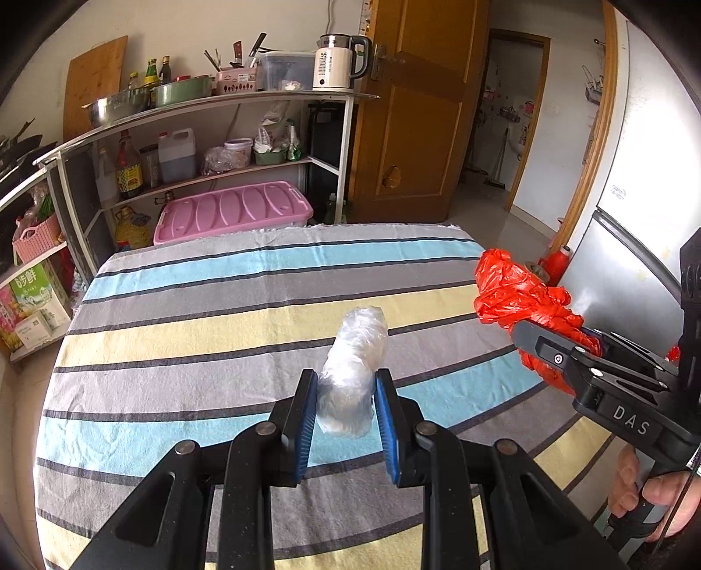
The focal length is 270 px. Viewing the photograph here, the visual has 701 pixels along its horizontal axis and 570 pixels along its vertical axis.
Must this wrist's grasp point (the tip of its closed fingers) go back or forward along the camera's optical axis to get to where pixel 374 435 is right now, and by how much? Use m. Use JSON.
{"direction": "forward", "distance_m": 0.041}

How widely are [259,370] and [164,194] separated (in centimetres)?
111.4

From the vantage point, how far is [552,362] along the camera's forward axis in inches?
4.62

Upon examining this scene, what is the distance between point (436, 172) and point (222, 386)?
1555 millimetres

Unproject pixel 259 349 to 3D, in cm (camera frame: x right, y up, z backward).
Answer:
(-7.3, -3.5, -21.2)

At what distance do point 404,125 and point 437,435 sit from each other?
1.34 metres

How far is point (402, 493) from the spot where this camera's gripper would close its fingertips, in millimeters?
93

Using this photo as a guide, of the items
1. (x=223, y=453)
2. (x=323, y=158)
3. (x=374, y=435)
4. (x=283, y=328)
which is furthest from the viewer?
(x=323, y=158)

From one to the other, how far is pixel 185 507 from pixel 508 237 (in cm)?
218.9

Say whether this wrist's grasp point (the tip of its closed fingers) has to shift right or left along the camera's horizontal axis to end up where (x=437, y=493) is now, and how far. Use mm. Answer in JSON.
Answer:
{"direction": "right", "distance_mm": 21}

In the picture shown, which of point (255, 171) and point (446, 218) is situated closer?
point (255, 171)

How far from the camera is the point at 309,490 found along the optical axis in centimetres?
13.8

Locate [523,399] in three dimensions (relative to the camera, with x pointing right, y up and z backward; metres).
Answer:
(0.160, -0.084, -0.197)

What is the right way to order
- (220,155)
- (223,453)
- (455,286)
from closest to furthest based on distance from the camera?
(223,453) → (455,286) → (220,155)

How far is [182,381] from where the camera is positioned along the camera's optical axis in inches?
7.05

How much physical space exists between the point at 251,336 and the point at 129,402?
126 millimetres

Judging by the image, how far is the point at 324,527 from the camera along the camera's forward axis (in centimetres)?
12.1

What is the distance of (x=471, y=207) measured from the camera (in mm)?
2073

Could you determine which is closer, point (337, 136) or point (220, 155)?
point (220, 155)

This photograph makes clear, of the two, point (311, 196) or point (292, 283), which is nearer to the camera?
point (292, 283)

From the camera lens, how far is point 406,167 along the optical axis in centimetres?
122.5

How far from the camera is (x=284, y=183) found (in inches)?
40.18

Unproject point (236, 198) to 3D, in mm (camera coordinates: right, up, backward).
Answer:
(-411, 400, -881)

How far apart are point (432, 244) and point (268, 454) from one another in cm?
36.1

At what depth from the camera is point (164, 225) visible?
0.72 m

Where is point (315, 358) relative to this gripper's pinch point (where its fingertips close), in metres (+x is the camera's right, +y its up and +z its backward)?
(-0.026, -0.007, -0.084)

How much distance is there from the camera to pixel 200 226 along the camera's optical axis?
720 mm
